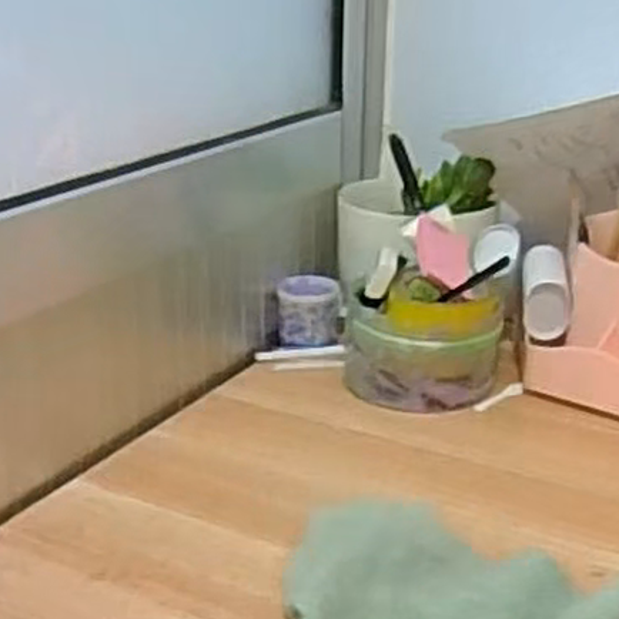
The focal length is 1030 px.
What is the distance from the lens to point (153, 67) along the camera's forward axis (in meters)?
0.685

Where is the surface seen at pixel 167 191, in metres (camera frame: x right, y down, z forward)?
(-0.123, -0.101, 0.899)

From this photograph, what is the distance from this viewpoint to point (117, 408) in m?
0.695

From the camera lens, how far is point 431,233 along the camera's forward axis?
77.0cm

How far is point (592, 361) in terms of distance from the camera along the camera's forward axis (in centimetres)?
72.0

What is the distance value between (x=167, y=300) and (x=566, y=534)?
1.024 feet

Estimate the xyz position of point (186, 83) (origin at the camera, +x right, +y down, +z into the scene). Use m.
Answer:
(-0.086, -0.155, 0.722)

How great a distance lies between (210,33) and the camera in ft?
2.436

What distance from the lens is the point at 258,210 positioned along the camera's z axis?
876 millimetres

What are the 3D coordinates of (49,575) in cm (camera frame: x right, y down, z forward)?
(-14.3, 14.6, 55.5)

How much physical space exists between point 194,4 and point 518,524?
0.409 meters

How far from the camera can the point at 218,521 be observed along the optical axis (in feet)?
1.988

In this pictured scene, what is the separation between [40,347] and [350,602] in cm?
24.7

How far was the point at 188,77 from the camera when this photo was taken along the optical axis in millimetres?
725

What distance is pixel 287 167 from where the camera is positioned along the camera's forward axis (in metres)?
0.984
